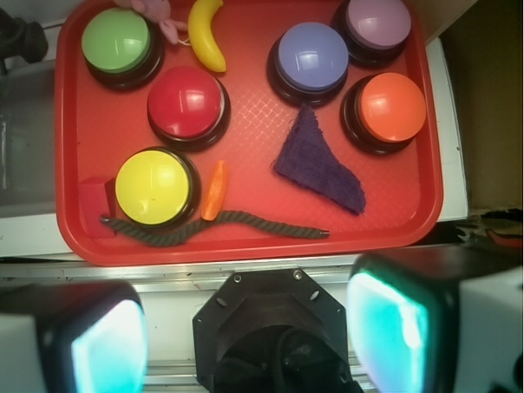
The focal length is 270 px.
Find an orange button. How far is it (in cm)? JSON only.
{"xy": [391, 108], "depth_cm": 25.4}
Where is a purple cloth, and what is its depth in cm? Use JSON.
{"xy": [306, 161], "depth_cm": 27.0}
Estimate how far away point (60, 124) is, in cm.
27.3
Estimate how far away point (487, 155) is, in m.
0.269
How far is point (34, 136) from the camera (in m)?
0.291
